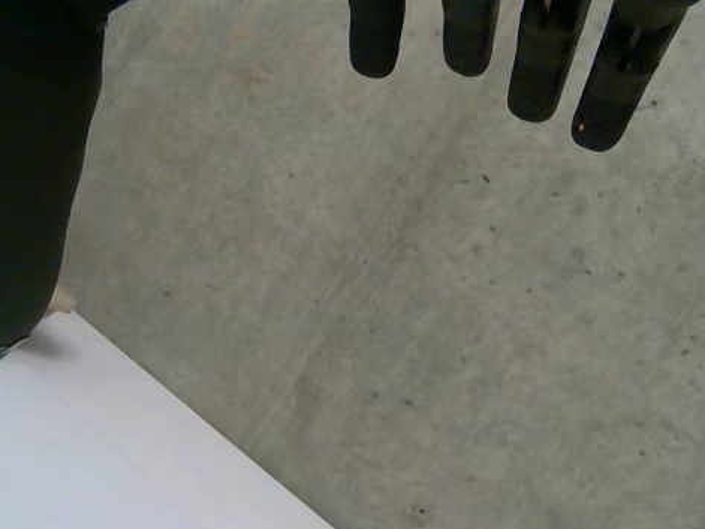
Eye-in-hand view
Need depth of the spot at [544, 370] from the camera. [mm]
around 614 mm

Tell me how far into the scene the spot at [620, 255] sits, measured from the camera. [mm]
around 604 mm

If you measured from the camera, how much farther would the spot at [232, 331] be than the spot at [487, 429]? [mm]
around 115 mm

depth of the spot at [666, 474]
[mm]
around 565 mm

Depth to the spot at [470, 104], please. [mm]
around 678 mm

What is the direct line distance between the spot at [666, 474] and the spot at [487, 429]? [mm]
around 176 mm

